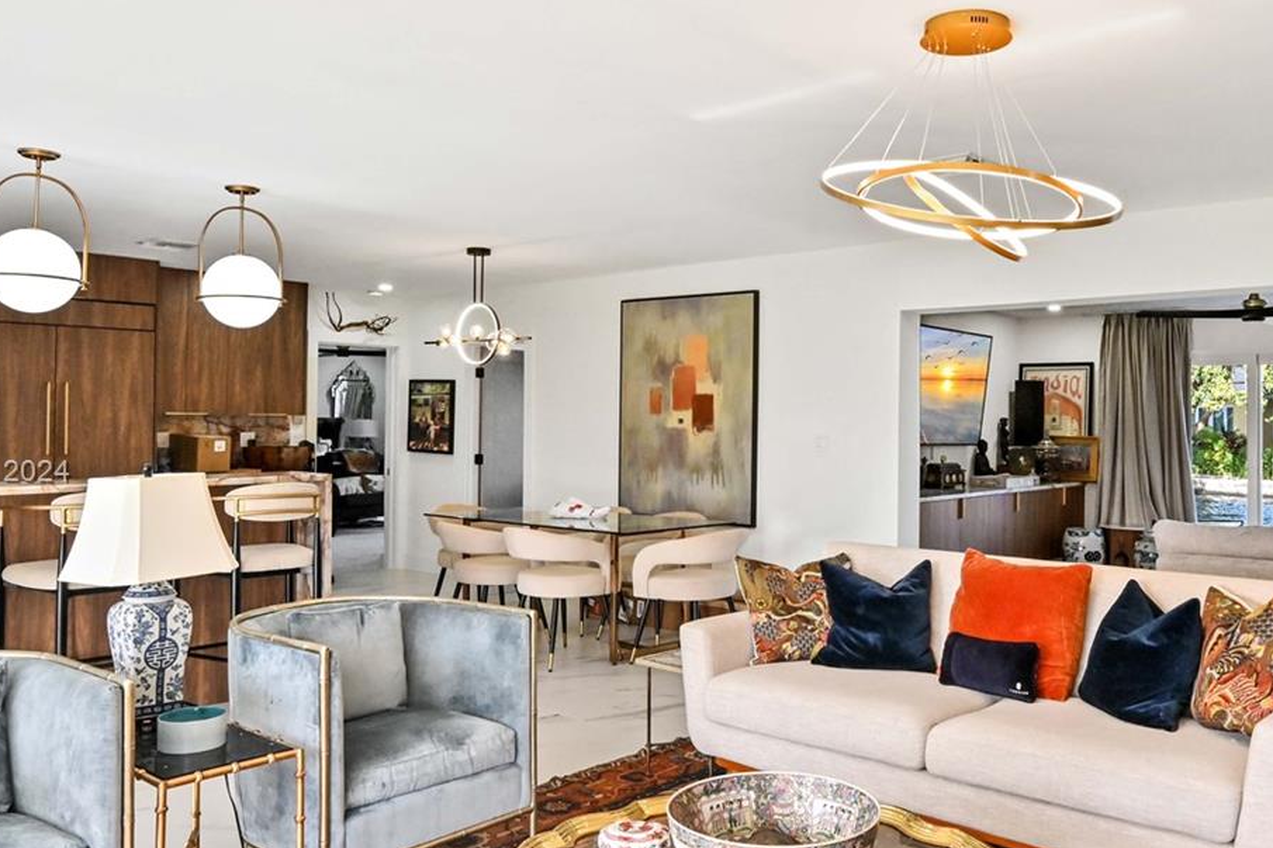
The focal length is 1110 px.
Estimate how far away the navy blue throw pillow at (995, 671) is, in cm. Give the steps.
Edge pixels: (940, 660), (1037, 674)
Real span ≈ 32.7 cm
Span in pixels = √((1037 − 940)² + (674 − 660)²) = 98 px
Distance = focal length × real span / span in pixels = 1110 × 32.7 / 98 = 370.4 cm
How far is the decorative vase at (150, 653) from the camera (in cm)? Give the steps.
Edge pixels: (149, 583), (149, 723)
Real span ≈ 37.2 cm
Span in pixels = 723 − 583 = 140 px
Distance = focal length × real span / span in pixels = 1110 × 37.2 / 140 = 294.9 cm
